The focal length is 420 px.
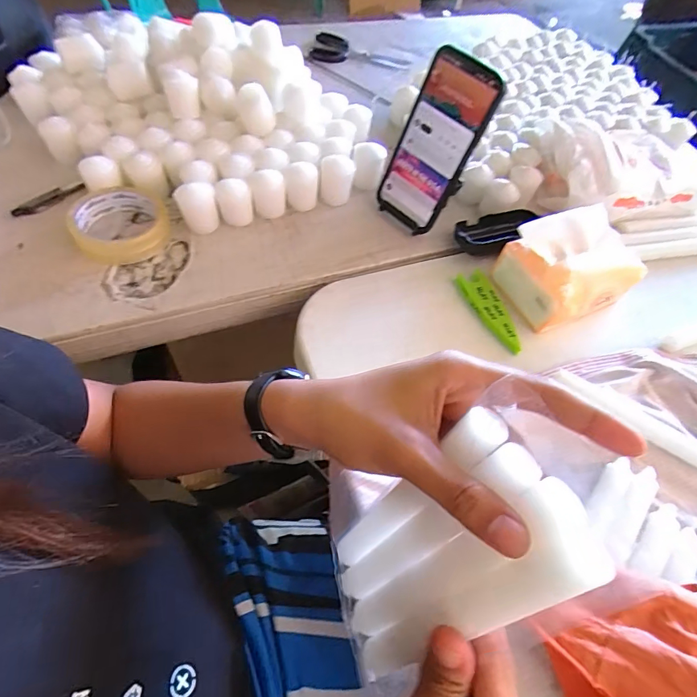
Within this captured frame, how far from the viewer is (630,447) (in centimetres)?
17.9

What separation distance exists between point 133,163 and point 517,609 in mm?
518

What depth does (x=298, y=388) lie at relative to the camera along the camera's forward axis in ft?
0.77

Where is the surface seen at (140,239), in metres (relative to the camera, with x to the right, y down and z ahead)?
(-0.209, -0.110, 0.420)

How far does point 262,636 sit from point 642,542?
0.33m

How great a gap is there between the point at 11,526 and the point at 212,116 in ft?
1.56

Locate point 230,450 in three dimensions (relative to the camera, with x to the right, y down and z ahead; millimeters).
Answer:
(-81, 70, 286)

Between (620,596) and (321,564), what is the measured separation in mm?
267

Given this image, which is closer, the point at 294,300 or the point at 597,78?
the point at 294,300

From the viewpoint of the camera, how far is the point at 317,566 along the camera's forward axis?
0.43m

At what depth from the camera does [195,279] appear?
1.411ft

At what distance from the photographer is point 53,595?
0.639 ft

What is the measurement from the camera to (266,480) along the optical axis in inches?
30.11

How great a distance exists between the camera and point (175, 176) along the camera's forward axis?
1.549 feet

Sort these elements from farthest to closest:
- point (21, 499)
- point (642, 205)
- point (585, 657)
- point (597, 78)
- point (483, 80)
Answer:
point (597, 78)
point (642, 205)
point (483, 80)
point (585, 657)
point (21, 499)

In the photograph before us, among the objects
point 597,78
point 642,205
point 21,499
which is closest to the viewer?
point 21,499

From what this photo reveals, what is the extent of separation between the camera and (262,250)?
1.485 feet

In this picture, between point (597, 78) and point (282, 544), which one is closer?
point (282, 544)

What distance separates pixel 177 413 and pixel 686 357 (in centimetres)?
49.5

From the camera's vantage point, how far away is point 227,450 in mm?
287

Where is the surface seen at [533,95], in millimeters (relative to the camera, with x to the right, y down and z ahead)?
(278, -379, 625)

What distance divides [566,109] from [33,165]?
708mm

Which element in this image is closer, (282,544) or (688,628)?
(688,628)
